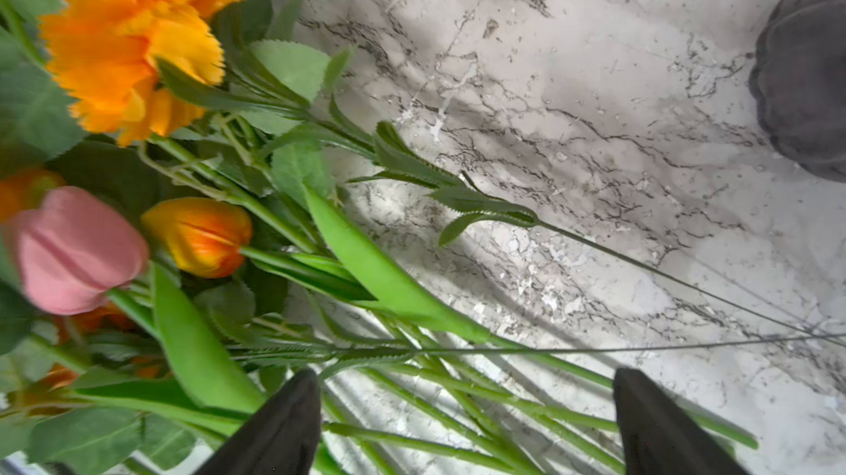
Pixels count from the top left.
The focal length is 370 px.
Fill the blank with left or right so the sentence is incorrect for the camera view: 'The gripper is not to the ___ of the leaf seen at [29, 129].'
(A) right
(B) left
(A)
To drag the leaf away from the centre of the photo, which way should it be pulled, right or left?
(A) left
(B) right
(A)
